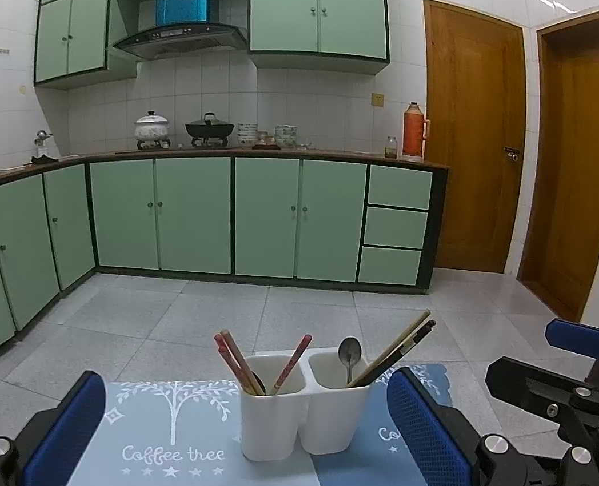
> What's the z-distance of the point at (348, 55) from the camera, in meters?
1.78
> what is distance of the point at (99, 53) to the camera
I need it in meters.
1.74
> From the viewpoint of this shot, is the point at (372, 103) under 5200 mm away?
yep
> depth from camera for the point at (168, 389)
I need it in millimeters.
471
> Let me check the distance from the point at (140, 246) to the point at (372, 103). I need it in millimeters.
1824
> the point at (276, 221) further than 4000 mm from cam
nope
